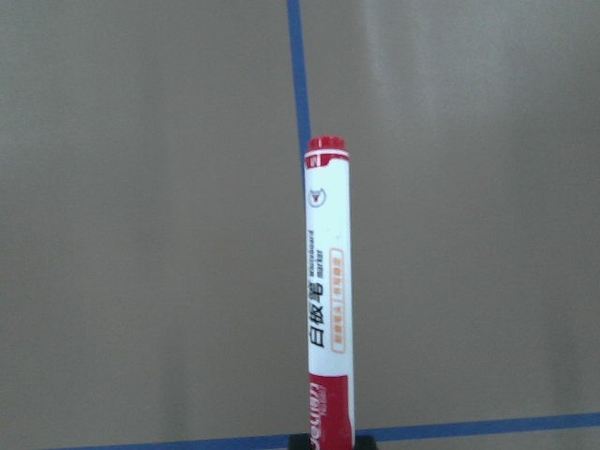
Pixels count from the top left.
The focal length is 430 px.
Query: What's the z-distance of pixel [451, 396] from the camera?
(A) 0.525 m
(B) 0.324 m
Result: (B)
Query: Could you estimate how far pixel [42, 433] is from the camera?
(A) 0.327 m
(B) 0.559 m
(C) 0.955 m
Result: (A)
Query: Let me know the depth of pixel [273, 167].
(A) 0.337 m
(B) 0.234 m
(C) 0.162 m
Result: (A)
Query: Is the separation between pixel [74, 61] and the camera under 0.1 m?
(A) No
(B) Yes
Result: (A)
Query: Find the real distance, not the image one, between pixel [42, 433] and pixel [416, 292].
(A) 0.302 m
(B) 0.190 m
(C) 0.119 m
Result: (A)
